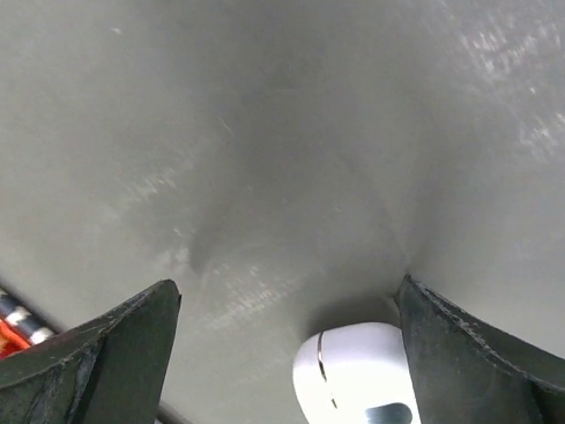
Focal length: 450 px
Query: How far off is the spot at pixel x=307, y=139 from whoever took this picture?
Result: About 13.3 cm.
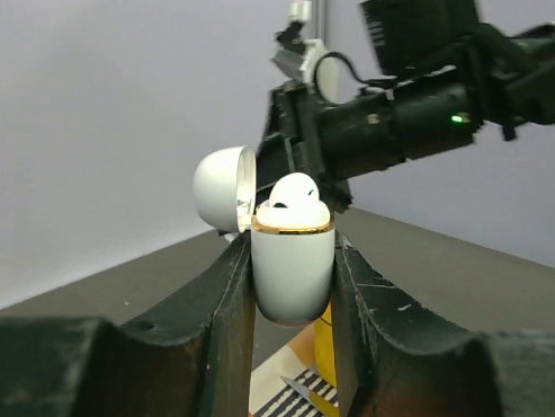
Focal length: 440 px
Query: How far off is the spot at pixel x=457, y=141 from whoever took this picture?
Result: About 30.2 cm.
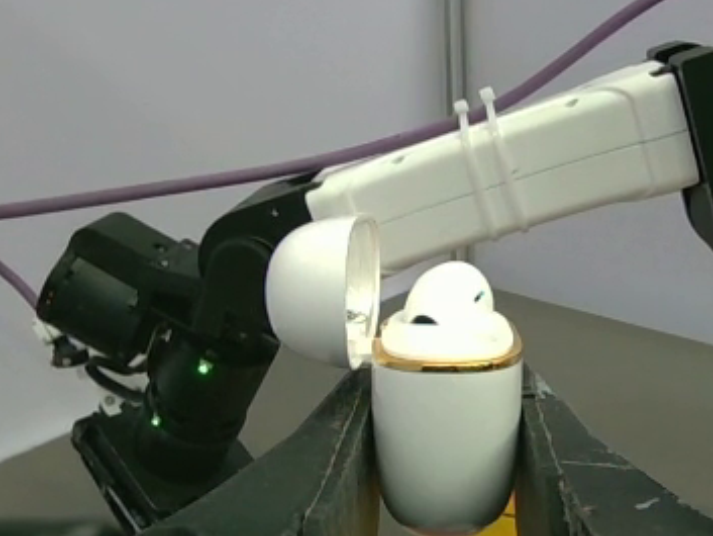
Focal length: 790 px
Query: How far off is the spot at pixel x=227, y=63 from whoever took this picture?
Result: About 83.4 cm.
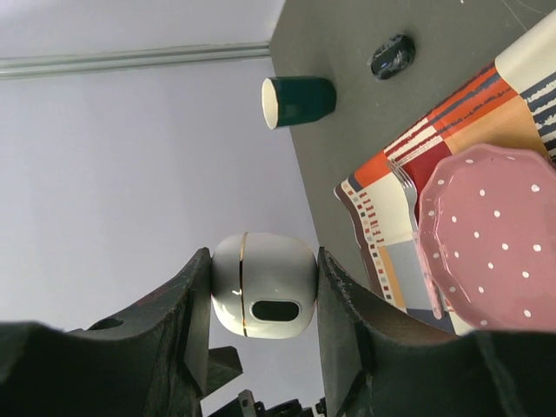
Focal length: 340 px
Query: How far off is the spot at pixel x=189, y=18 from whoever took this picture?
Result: About 73.0 cm.
